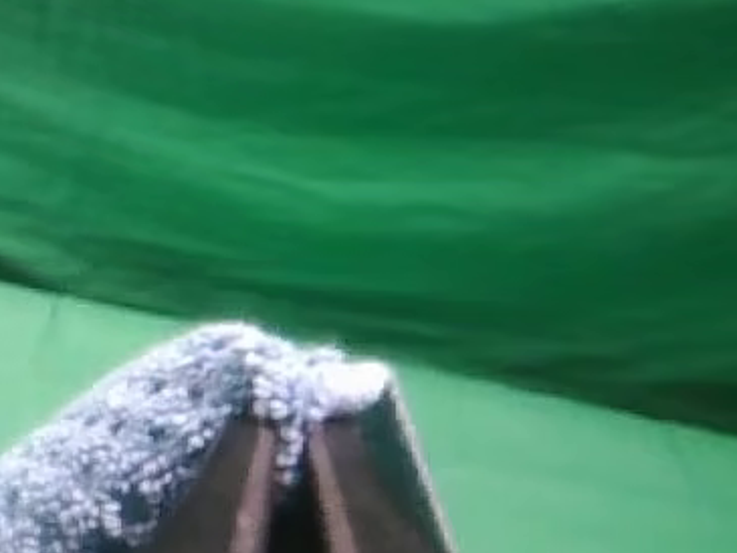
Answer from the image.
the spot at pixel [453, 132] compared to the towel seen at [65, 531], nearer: The towel seen at [65, 531]
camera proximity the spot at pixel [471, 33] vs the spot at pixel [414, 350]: The spot at pixel [471, 33]
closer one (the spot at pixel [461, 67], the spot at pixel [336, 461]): The spot at pixel [336, 461]
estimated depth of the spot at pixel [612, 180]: 471 millimetres
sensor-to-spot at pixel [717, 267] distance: 504 millimetres
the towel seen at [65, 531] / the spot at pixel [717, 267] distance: 434 millimetres
